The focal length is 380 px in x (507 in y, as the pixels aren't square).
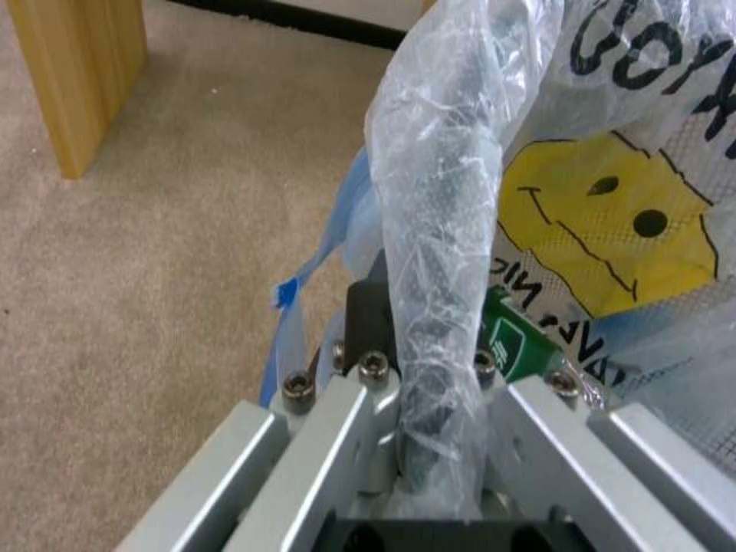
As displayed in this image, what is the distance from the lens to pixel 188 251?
56.5 centimetres

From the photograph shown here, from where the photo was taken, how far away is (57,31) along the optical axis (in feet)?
1.710

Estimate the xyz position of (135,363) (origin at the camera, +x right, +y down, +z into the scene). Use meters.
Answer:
(-0.285, 0.082, 0.453)

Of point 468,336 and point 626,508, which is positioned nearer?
point 626,508

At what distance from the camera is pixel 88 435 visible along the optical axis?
1.307 ft

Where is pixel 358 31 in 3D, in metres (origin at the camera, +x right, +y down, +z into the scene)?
(-0.032, -0.545, 1.124)

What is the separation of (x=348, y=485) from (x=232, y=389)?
41.9cm

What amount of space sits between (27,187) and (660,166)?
76.7 cm

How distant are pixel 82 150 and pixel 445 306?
28.15 inches

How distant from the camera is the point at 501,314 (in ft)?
0.696

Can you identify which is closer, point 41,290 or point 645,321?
point 645,321

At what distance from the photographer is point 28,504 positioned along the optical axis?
355 millimetres

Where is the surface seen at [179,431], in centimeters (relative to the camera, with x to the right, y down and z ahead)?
(-21.6, 13.3, 42.2)

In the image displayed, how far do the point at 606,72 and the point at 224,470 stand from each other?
0.174m

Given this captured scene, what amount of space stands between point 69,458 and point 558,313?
472 mm

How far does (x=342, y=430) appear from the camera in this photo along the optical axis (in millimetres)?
79

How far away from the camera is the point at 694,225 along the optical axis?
0.569ft

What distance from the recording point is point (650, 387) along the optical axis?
0.206 meters

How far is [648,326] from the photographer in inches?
8.01

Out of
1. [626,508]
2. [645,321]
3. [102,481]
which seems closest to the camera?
[626,508]

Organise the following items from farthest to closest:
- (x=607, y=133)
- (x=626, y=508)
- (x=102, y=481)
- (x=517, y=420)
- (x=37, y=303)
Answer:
(x=37, y=303) > (x=102, y=481) > (x=607, y=133) > (x=517, y=420) > (x=626, y=508)

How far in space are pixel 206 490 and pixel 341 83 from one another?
99.8 cm
